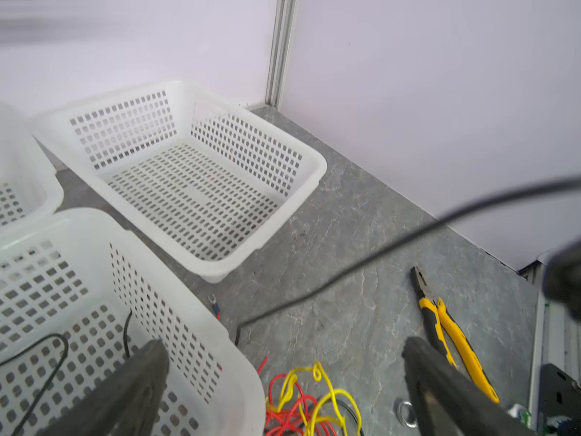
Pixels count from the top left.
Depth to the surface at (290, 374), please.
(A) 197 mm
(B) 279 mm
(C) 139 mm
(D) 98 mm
B

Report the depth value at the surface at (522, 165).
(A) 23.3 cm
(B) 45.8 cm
B

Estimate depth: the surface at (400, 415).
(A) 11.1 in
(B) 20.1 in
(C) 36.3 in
A

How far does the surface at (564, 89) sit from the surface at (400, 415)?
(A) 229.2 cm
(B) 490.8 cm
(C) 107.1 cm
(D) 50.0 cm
D

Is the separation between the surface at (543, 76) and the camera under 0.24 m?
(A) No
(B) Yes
A

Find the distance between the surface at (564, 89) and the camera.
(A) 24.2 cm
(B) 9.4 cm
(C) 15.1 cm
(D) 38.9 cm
D

